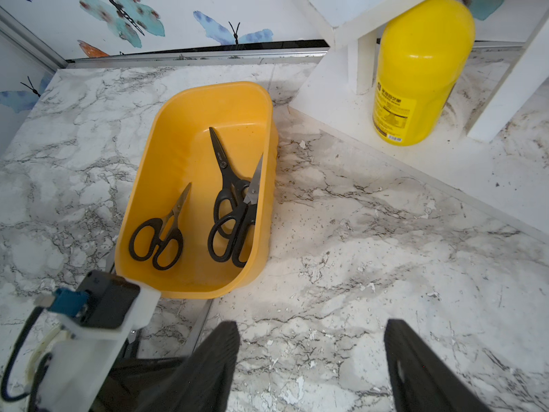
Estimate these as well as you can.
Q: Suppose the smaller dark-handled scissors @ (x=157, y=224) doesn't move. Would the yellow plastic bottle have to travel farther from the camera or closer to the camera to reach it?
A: Farther
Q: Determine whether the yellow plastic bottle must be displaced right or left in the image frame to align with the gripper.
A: Left
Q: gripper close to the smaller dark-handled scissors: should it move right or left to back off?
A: Right
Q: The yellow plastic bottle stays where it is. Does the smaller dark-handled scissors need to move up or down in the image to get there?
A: Up
